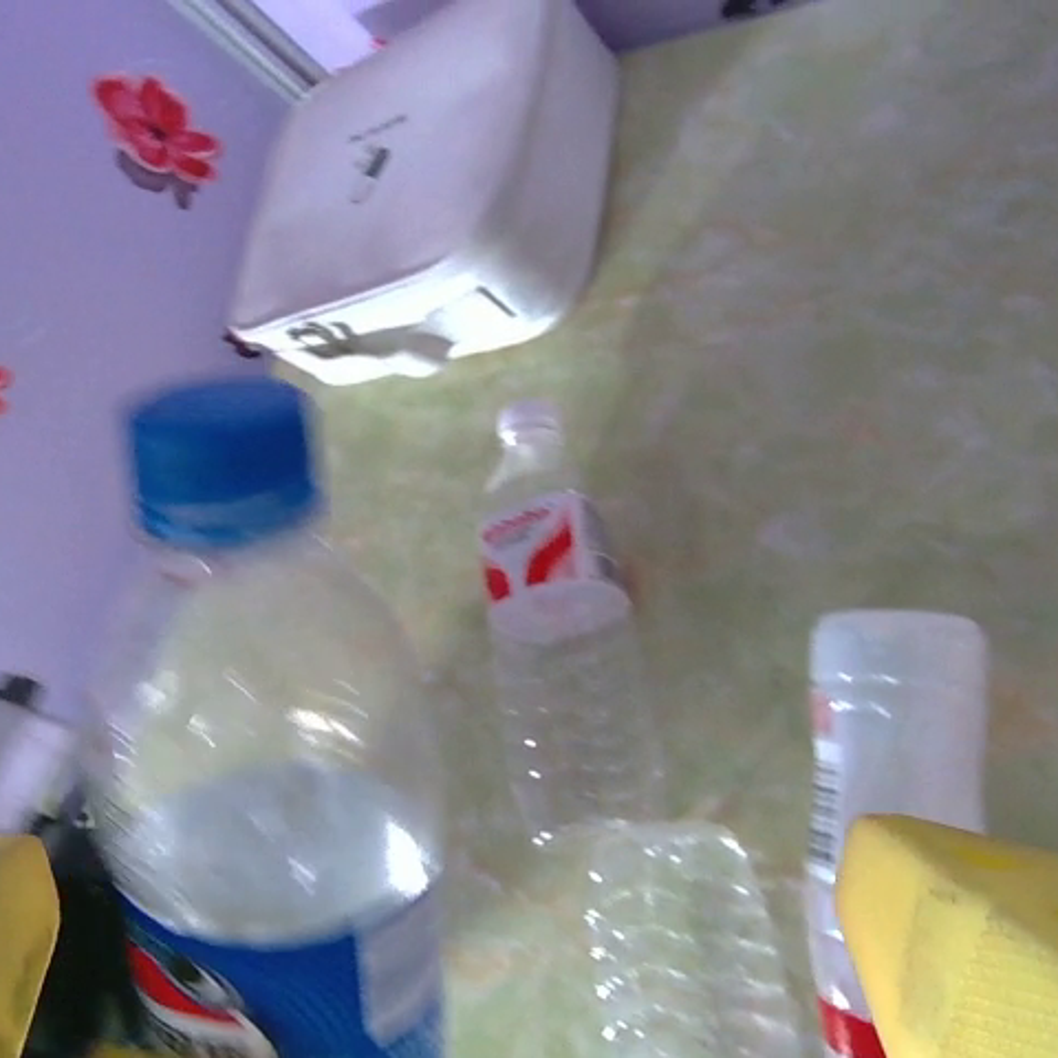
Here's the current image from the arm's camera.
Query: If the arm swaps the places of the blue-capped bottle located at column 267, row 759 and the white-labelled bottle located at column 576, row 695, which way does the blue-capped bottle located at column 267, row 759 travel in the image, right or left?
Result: right
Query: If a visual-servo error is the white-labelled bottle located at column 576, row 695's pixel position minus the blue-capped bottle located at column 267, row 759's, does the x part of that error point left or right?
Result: right
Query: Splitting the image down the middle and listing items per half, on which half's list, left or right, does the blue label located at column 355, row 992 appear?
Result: left
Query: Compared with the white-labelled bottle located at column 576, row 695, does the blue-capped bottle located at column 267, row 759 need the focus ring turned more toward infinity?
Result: no
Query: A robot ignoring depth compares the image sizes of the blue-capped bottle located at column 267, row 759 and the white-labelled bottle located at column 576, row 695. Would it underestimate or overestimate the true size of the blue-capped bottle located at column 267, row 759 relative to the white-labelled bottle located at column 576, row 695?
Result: overestimate
